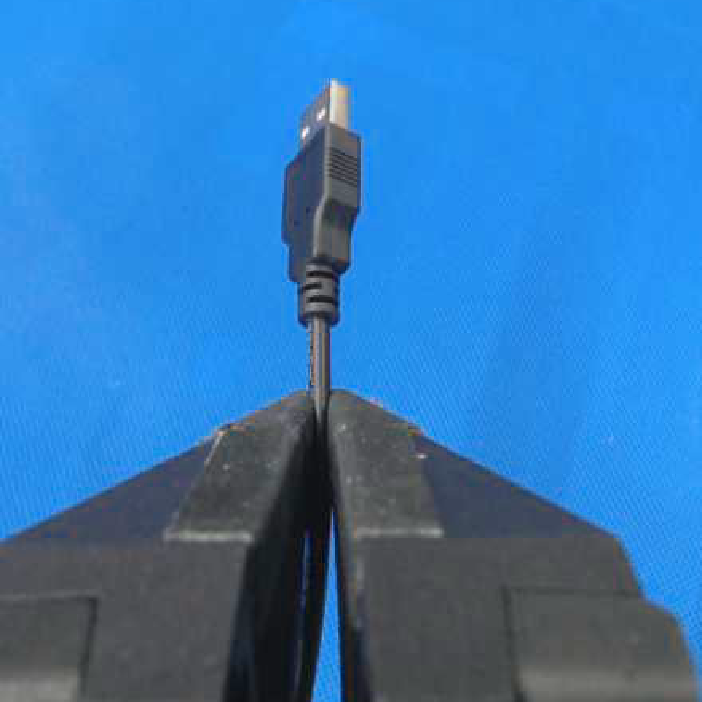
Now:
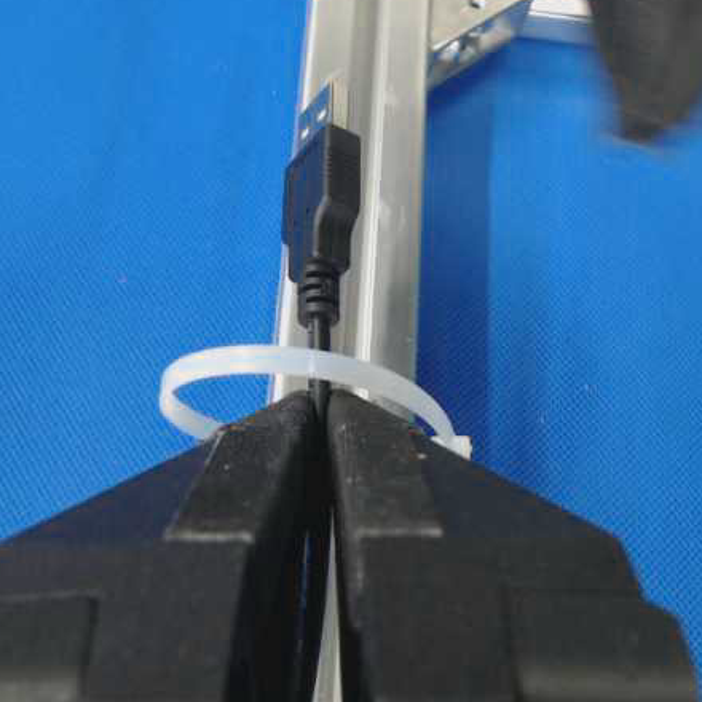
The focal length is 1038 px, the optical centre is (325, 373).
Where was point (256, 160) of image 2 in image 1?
out of view
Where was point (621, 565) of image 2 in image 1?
on the gripper
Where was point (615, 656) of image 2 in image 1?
on the gripper
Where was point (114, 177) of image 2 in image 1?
[608, 330]
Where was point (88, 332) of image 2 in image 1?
[580, 480]
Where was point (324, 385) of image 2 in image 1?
moved
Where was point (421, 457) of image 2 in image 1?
on the gripper
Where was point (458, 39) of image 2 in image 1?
out of view
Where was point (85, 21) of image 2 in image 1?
[586, 171]
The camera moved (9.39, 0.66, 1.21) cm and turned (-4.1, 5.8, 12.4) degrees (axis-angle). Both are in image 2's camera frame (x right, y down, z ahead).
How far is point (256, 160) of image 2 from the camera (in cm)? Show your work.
Same point in image 1: out of view, so can't triangulate
Estimated depth ≈ 27.0 cm
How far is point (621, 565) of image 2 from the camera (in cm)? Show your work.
Same point in image 1: it moves with the camera, so can't triangulate
Estimated depth ≈ 9.0 cm
